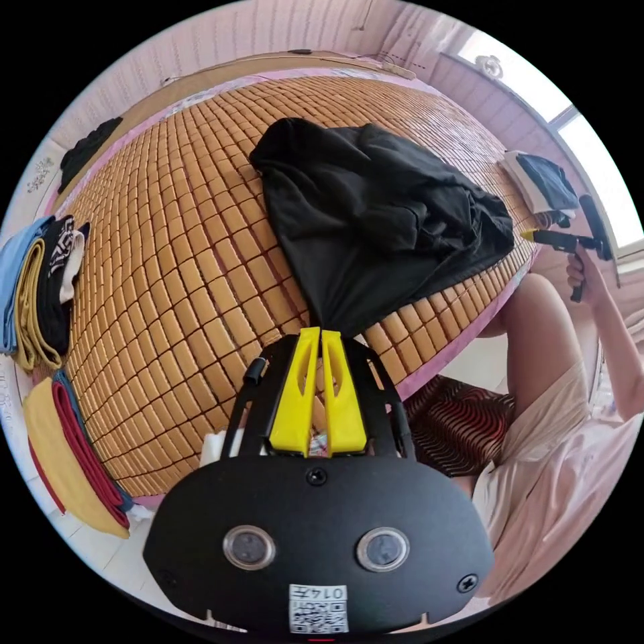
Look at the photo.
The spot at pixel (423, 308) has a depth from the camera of 24 cm.
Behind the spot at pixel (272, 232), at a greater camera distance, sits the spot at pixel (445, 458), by 10 cm.
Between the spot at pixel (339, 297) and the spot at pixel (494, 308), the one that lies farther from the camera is the spot at pixel (494, 308).
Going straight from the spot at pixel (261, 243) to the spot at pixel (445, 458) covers 56 cm.
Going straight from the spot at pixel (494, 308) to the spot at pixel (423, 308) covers 22 cm.
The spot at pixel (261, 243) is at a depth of 22 cm.
